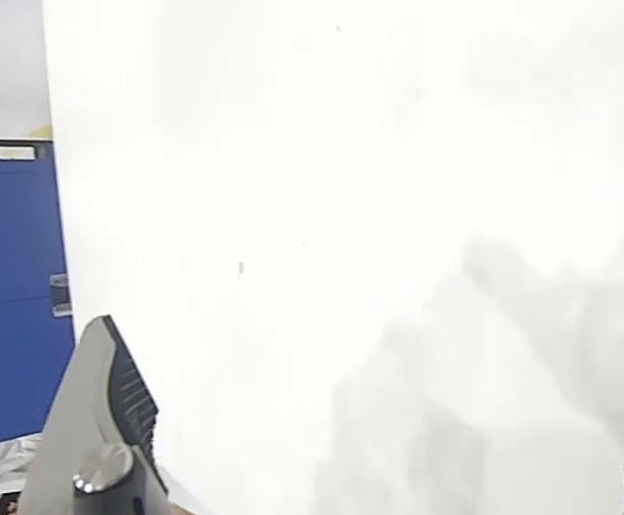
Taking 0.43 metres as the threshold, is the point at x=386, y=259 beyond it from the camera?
no
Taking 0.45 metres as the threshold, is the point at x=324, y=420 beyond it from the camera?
no
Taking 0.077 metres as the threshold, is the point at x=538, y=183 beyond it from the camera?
yes
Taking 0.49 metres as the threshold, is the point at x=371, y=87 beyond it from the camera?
no
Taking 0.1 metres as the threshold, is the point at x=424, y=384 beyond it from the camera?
yes
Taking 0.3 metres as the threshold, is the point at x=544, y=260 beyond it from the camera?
no
